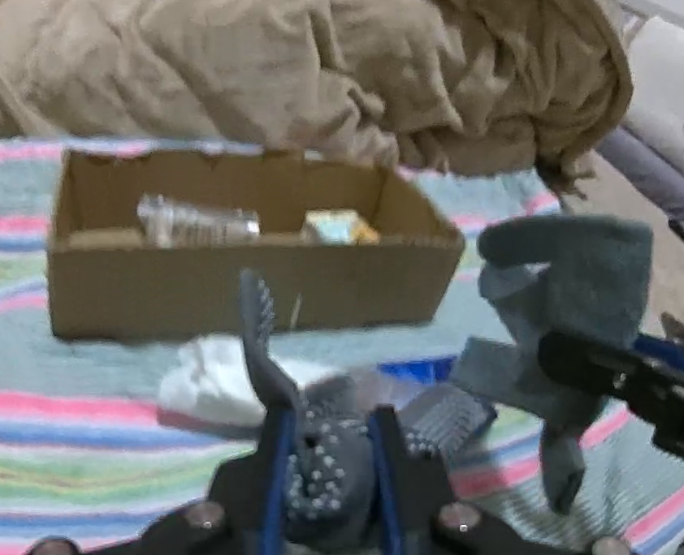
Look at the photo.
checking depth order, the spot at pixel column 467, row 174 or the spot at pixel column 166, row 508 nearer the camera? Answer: spot at pixel column 166, row 508
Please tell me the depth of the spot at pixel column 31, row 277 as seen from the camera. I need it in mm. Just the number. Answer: 295
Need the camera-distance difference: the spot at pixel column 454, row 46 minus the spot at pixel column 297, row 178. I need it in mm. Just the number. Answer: 138
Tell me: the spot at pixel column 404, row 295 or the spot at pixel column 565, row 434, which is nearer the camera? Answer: spot at pixel column 565, row 434
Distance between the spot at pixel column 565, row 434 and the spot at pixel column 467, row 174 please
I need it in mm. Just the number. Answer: 488
